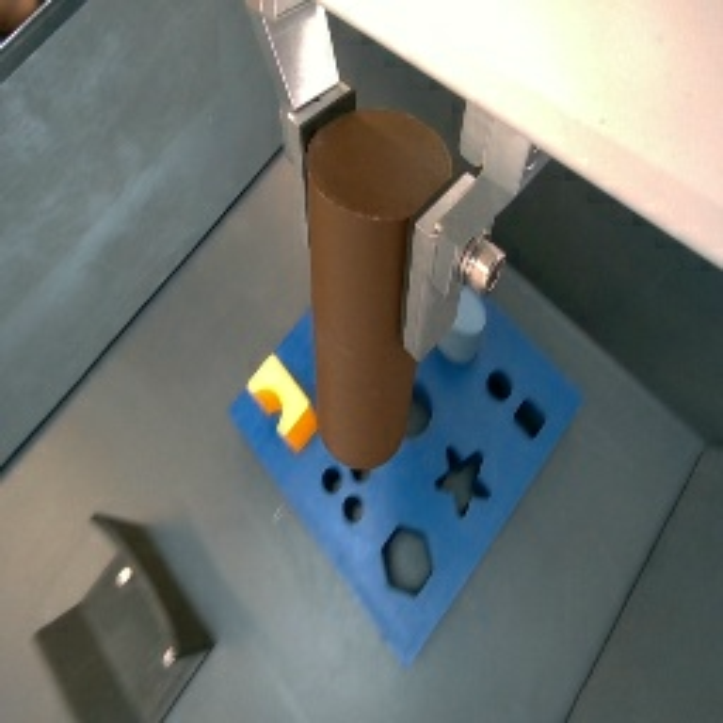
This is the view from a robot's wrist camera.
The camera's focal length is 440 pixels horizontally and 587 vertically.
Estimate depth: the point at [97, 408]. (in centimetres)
Somewhere near 48.5 cm.
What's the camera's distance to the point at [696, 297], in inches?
The camera is 13.8 in from the point at [696, 297].
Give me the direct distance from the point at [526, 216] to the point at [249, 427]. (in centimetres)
30.8 cm or so.
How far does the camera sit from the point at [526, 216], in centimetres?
It's 43.2 cm away.
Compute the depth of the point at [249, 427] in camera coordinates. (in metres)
Around 0.407 m.
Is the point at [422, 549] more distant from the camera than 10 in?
Yes.
